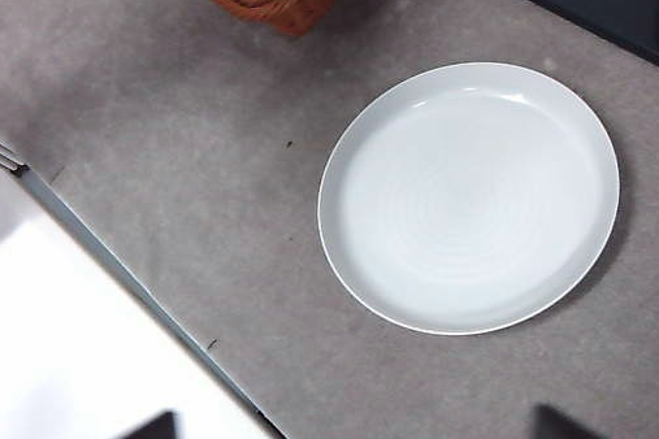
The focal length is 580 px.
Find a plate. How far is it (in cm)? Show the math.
Location: (469, 191)
Opposite edges: (319, 198), (618, 198)
Size in pixels = 618 - 319 = 299 px
Actual size: about 18.5 cm
Distance from the camera = focal length * actual size / size in pixels = 580 * 18.5 / 299 = 35.9 cm
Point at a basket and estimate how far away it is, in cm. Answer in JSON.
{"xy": [285, 0], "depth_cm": 39.6}
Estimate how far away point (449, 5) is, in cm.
43.0
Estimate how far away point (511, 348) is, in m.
0.346
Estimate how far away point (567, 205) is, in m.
0.357
